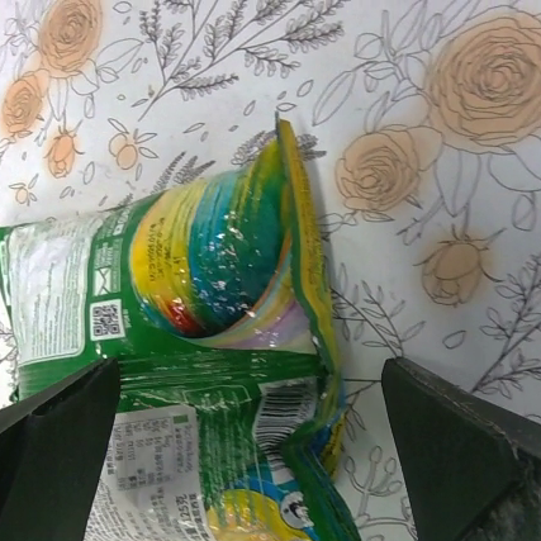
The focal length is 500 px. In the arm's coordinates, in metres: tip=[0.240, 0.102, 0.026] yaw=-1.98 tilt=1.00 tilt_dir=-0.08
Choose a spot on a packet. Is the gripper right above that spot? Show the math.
Packet: pixel (194, 284)
Going straight down, the gripper lands at: (251, 371)
Gap right in the picture ≈ -0.011 m
Gap up in the picture ≈ 0.026 m
Picture right, in the arm's axes = (cos(yaw), sin(yaw)) = (cos(-1.98), sin(-1.98)) = (-0.398, -0.917)
Picture up, in the arm's axes = (-sin(yaw), cos(yaw)) = (0.917, -0.398)
Move = gap right × picture right + gap up × picture up = -0.011 × (-0.398, -0.917) + 0.026 × (0.917, -0.398) = (0.028, 0.000) m
Target = tip + move = (0.240, 0.102) + (0.028, 0.000) = (0.268, 0.102) m
Length of the move = √(0.028² + 0.000²) = 0.028 m
Lined up (within 0.02 m)? 0.028 ≥ 0.02, so no
